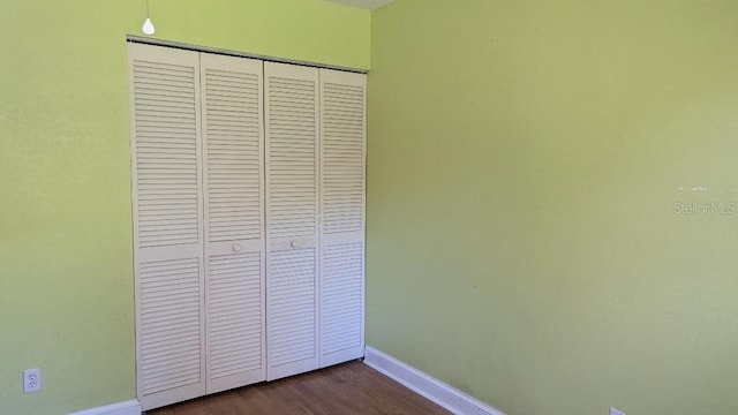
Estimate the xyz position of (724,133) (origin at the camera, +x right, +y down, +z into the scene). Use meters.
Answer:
(1.24, -0.26, 1.69)

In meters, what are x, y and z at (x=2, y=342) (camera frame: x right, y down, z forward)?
(-1.72, 0.64, 2.28)

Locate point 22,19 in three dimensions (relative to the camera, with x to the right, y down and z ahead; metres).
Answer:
(-1.61, -0.88, 2.26)

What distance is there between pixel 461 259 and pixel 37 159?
220 centimetres

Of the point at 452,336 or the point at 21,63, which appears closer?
the point at 21,63

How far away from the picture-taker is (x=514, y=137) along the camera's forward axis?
7.88 feet

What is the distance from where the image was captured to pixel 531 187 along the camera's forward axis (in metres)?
2.33

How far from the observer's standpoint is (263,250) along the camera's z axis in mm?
3043

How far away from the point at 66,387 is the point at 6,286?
1.93ft

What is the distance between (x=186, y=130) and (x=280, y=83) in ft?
2.19

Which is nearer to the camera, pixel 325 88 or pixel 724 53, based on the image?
pixel 724 53

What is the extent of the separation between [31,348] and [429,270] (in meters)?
2.10

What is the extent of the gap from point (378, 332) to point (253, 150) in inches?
59.5

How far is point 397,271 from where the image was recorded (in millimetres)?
3193

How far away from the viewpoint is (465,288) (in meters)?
2.71

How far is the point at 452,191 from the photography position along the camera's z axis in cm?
276

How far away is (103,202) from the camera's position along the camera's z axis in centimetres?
248

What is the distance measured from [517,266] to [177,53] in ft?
7.04

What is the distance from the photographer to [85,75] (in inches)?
94.7

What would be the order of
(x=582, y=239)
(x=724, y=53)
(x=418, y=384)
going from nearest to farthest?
(x=724, y=53), (x=582, y=239), (x=418, y=384)

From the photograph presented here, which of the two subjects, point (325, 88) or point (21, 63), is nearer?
point (21, 63)

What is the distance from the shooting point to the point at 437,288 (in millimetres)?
2887

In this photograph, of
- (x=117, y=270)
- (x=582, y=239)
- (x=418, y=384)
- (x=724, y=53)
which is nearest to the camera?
(x=724, y=53)
